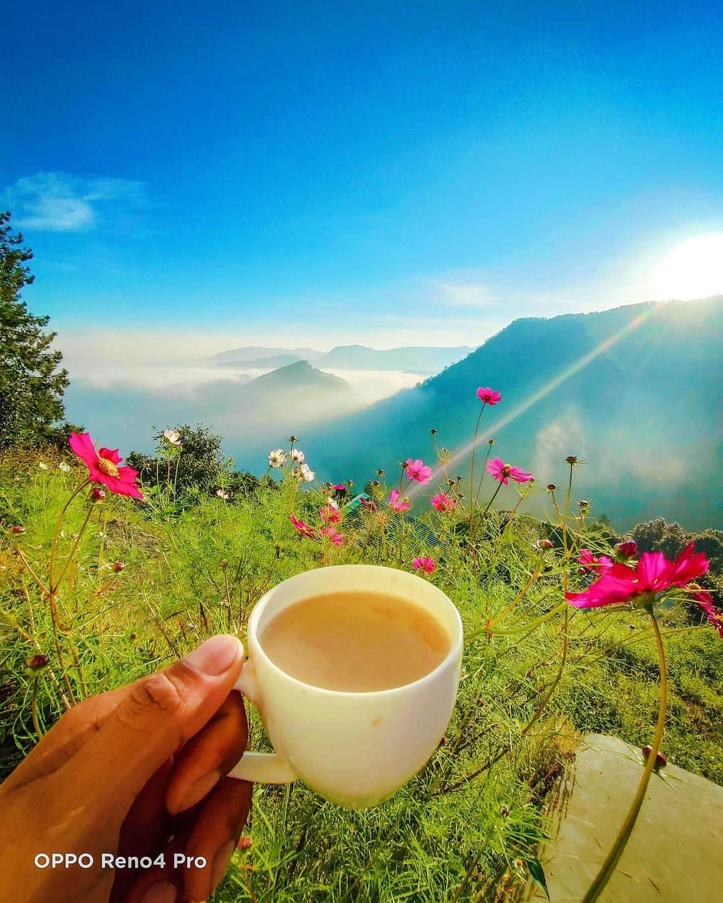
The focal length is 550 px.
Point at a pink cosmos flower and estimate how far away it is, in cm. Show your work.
Location: (640, 579)
Opposite edges: (569, 600), (706, 559)
Size in pixels = √((706 − 569)² + (600 − 559)²) = 143 px
Physical size ≈ 6.0 cm
Distance = focal length × physical size / size in pixels = 550 × 6.0 / 143 = 23.1 cm
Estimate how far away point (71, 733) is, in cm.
23.0
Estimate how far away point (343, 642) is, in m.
0.257
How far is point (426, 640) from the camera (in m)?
0.256
